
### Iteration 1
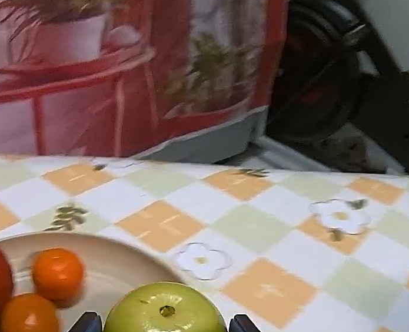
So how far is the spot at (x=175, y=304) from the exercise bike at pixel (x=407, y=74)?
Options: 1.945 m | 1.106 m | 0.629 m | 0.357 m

1.106 m


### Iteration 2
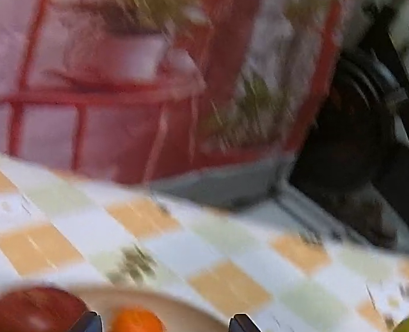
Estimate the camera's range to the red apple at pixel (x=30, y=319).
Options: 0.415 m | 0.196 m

0.196 m

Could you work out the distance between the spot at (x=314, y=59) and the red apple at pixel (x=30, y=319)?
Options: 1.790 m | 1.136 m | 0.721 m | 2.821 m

1.136 m


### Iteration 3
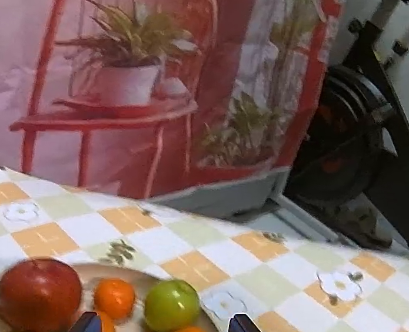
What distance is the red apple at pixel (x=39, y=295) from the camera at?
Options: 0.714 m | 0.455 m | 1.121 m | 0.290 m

0.290 m

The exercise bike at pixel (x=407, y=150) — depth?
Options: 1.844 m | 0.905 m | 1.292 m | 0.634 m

1.292 m


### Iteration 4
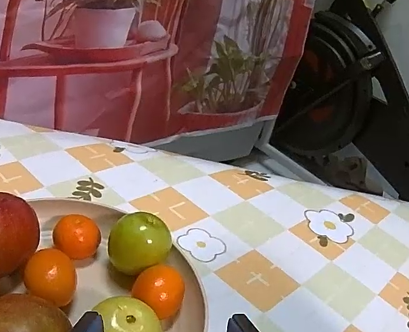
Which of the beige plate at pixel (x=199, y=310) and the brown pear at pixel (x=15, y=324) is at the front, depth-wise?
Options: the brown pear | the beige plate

the brown pear

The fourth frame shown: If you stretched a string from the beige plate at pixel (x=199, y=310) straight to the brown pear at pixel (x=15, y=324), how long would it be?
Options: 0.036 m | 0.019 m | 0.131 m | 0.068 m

0.131 m

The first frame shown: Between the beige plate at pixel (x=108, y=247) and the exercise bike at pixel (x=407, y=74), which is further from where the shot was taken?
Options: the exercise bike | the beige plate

the exercise bike

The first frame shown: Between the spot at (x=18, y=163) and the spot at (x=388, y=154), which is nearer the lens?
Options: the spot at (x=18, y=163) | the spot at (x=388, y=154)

the spot at (x=18, y=163)

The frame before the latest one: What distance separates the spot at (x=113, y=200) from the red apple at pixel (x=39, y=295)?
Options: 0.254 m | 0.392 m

0.254 m

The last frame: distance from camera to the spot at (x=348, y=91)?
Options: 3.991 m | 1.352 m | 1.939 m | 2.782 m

1.352 m

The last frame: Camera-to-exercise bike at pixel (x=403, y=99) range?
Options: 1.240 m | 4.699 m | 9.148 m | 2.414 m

1.240 m

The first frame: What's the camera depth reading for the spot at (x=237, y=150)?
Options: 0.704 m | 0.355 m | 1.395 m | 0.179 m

1.395 m

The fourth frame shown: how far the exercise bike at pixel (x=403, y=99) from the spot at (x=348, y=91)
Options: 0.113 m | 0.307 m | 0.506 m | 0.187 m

0.187 m

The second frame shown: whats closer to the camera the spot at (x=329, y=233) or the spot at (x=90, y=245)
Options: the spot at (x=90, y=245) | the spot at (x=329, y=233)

the spot at (x=90, y=245)

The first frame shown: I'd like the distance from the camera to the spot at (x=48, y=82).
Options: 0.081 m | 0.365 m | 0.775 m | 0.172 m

0.775 m

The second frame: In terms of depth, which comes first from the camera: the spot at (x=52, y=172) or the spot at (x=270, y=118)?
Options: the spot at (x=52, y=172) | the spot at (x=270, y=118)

the spot at (x=52, y=172)

